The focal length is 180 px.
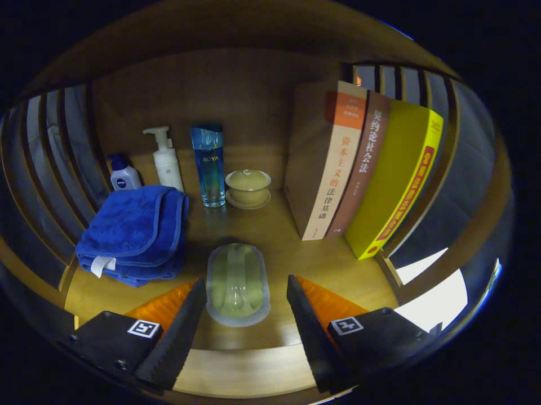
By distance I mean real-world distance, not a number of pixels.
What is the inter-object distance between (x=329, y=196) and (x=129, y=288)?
32.3cm

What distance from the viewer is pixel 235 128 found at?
314 millimetres

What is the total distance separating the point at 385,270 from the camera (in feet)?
0.806

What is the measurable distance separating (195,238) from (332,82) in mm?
325

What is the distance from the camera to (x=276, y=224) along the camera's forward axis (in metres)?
0.331

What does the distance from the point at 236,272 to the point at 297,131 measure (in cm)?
27.2

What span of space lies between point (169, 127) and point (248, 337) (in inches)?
15.74

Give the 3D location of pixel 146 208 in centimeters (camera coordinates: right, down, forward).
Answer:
(-16.4, 0.8, 20.7)

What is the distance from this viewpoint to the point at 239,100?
279mm

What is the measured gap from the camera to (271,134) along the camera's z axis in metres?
0.336

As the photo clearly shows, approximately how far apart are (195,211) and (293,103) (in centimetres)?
30.4

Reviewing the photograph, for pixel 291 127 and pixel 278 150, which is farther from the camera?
pixel 278 150

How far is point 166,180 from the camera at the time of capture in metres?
0.313

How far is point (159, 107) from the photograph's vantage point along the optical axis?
24.7 cm

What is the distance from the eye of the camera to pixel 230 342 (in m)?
0.148

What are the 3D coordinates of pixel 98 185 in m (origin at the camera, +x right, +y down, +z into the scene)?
(-0.359, -0.047, 0.261)

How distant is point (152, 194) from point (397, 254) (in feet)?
1.306

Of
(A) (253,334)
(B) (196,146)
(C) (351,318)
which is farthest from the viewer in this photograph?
(B) (196,146)

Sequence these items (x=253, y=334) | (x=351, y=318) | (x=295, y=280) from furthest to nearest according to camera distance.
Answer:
(x=253, y=334), (x=295, y=280), (x=351, y=318)

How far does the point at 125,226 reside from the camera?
190 mm

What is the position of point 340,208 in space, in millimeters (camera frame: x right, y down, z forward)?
(108, 9, 270)

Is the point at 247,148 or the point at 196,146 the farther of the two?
the point at 247,148

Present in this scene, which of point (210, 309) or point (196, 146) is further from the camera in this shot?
point (196, 146)
